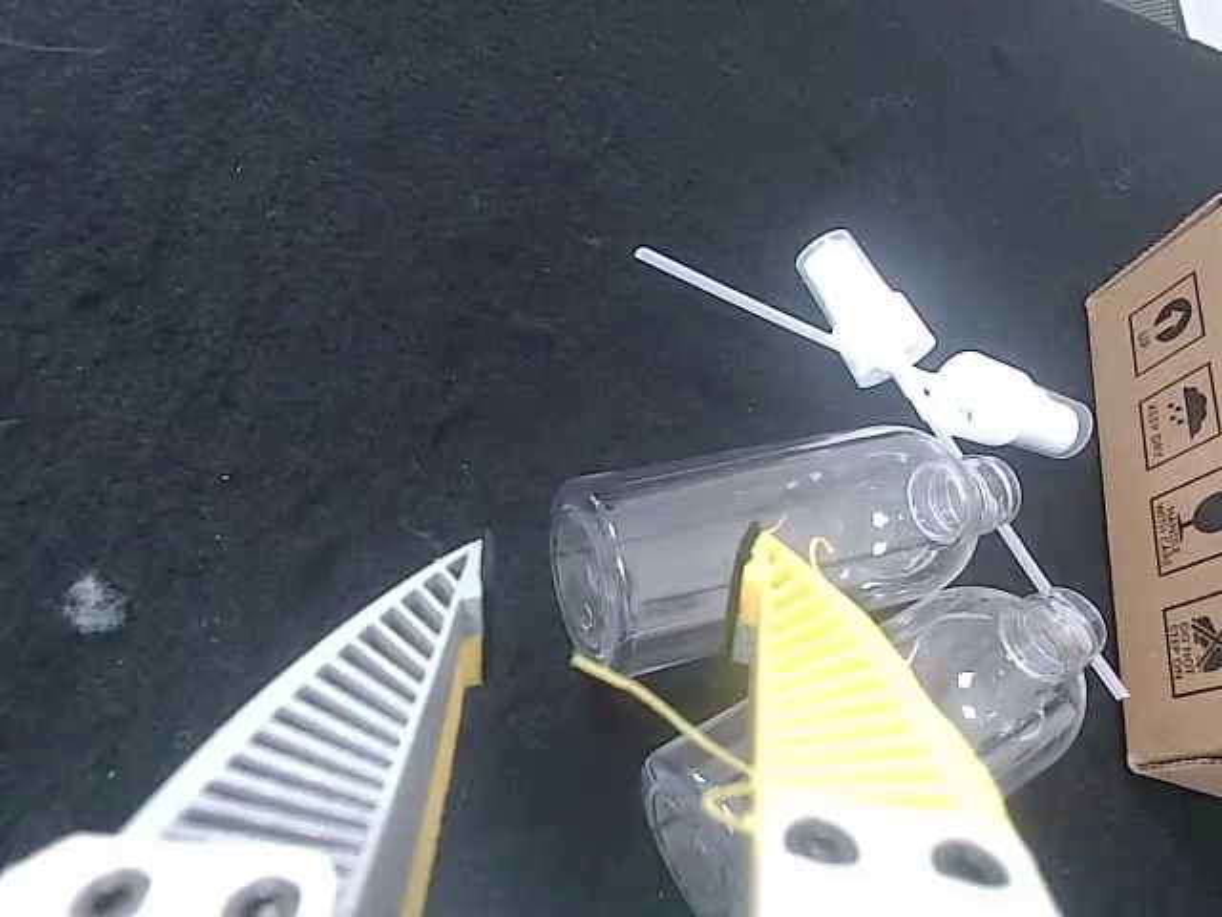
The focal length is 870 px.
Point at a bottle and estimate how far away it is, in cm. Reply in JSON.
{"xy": [646, 539], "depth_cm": 16.7}
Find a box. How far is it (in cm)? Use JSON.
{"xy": [1156, 316], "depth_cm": 25.7}
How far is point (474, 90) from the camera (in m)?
0.257
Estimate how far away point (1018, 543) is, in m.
0.219
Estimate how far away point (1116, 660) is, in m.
0.229
